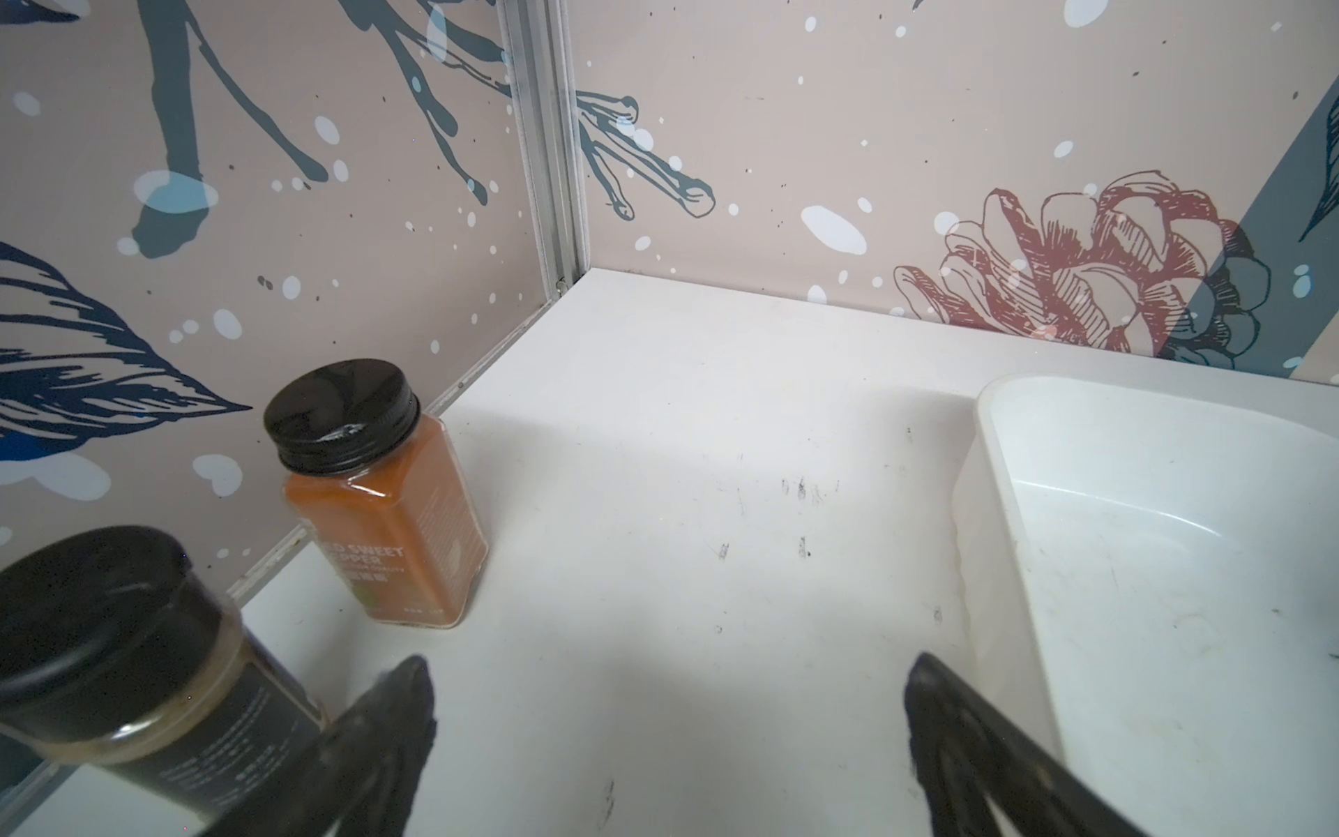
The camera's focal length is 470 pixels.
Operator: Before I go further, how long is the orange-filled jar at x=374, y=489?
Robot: About 4.3 inches
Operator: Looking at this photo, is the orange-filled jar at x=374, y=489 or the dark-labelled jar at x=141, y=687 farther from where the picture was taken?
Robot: The orange-filled jar
